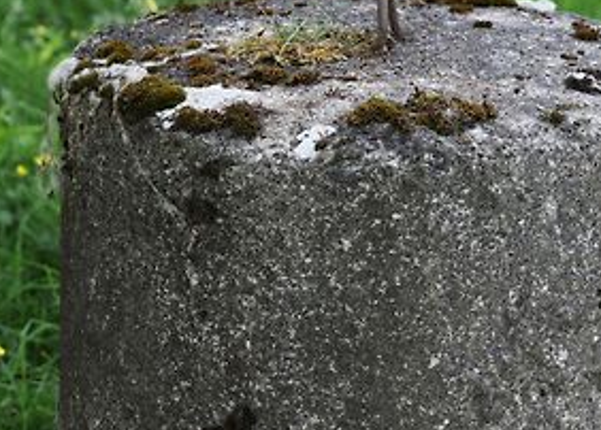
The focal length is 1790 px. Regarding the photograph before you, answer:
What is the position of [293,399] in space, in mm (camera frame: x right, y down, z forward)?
(-11, 267, 2591)

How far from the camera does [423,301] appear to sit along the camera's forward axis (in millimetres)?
2540

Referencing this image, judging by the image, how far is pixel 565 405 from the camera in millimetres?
2644

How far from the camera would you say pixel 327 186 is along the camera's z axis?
99.3 inches

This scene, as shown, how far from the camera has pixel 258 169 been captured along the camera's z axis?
2543mm

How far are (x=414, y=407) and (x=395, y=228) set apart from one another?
0.87 ft

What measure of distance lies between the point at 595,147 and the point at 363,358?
1.50ft

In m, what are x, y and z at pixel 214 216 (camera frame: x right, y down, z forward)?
(-0.12, 0.00, 2.58)

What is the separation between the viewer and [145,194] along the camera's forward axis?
8.74 ft

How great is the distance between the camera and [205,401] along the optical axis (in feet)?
8.70

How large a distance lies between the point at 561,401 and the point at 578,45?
67 cm

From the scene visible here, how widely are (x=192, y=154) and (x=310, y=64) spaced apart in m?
0.37

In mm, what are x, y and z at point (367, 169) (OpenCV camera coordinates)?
(94, -64, 2513)

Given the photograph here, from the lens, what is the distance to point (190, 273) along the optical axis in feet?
8.60

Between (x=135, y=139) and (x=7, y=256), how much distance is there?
1.66m

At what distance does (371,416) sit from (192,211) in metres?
0.39

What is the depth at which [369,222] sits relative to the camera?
2.52m

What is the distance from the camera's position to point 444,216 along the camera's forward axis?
8.28 ft
